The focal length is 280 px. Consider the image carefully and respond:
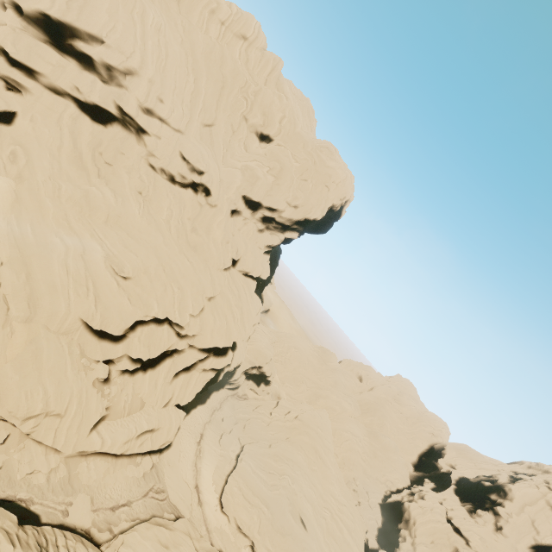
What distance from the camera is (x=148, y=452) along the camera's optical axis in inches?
1262

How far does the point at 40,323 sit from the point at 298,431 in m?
40.4

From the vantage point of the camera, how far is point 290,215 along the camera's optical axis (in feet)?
120

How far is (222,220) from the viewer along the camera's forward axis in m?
33.6

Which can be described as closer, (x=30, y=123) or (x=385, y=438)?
(x=30, y=123)

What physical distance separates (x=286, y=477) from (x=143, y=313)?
103 feet

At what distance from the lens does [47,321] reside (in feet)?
70.0

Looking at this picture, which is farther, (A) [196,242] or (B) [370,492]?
(B) [370,492]

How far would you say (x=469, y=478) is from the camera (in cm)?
6106

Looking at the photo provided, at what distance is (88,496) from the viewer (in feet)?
77.7

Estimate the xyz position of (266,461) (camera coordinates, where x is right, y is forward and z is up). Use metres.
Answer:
(-1.34, 40.88, -27.40)

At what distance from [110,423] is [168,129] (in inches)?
1192

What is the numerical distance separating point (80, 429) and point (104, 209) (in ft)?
64.0

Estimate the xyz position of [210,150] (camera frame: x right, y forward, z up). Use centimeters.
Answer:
(-784, 3322, 1510)

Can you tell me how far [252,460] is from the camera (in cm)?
3997

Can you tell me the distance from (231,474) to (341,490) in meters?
24.5

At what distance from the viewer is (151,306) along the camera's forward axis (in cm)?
2583

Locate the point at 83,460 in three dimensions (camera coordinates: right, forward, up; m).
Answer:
(-16.96, 24.28, -16.20)

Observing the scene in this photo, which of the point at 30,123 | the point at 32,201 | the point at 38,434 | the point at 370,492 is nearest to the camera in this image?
the point at 38,434

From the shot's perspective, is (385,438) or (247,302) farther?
(385,438)

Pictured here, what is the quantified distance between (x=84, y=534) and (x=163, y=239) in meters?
25.3

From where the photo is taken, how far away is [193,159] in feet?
101

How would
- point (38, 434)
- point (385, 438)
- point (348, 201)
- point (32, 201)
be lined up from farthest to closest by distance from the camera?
point (385, 438) > point (348, 201) > point (32, 201) > point (38, 434)
